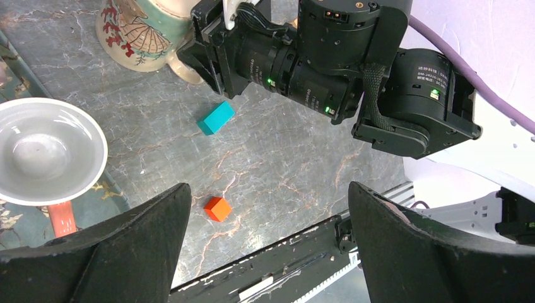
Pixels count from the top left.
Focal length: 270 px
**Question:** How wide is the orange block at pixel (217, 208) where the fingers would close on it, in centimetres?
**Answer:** Side to side, the width of the orange block at pixel (217, 208) is about 3.3 cm.

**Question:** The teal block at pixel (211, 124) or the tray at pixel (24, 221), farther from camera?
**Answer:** Depth comparison of the teal block at pixel (211, 124) and the tray at pixel (24, 221): the farther is the teal block.

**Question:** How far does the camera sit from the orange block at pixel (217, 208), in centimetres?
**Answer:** The range from the camera to the orange block at pixel (217, 208) is 38.5 cm.

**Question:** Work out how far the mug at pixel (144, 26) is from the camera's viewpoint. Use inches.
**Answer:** From the lens, the mug at pixel (144, 26) is about 10.3 in away.

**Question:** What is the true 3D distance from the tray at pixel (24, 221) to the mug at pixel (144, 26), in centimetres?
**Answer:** Between the tray at pixel (24, 221) and the mug at pixel (144, 26), the distance is 22.5 cm.

